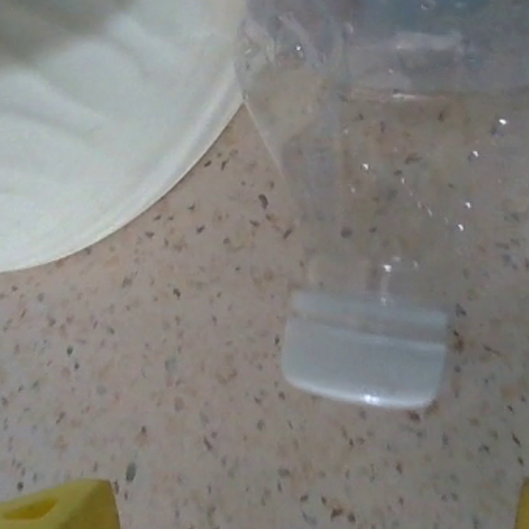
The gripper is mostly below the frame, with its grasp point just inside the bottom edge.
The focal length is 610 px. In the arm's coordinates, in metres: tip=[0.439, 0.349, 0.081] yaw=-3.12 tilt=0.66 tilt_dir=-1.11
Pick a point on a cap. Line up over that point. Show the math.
Cap: at (367, 361)
Spot straight below the gripper: (394, 452)
Error right in the picture: about 0.004 m
Error up in the picture: about 0.022 m
Picture right, in the arm's axes = (cos(yaw), sin(yaw)) = (cos(-3.12), sin(-3.12)) = (-1.000, -0.022)
Picture up, in the arm's axes = (-sin(yaw), cos(yaw)) = (0.022, -1.000)
Move = error right * picture right + error up * picture up = 0.004 * (-1.000, -0.022) + 0.022 * (0.022, -1.000) = (-0.004, -0.022) m
New position = tip + move = (0.439, 0.349) + (-0.004, -0.022) = (0.435, 0.327) m
Distance to move = sqrt((-0.004)^2 + (-0.022)^2) = 0.022 m
Lined up already (within 0.02 m)? 0.022 >= 0.02, so no
